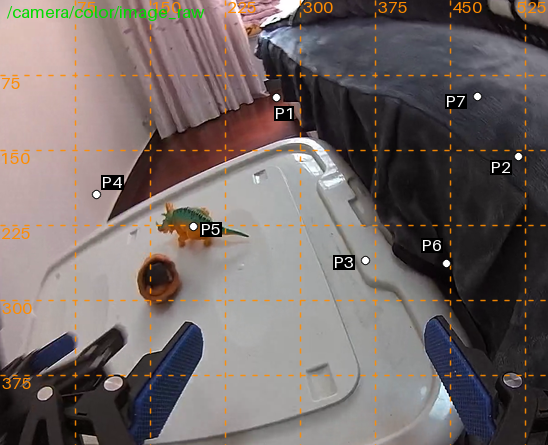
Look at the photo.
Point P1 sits 1.848 m from the camera.
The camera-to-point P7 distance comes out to 0.122 m.
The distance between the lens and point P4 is 1.147 m.
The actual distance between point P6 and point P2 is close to 0.120 m.
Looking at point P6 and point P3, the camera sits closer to point P6.
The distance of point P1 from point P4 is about 1.312 m.
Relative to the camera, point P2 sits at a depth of 0.096 m.
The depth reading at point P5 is 0.313 m.
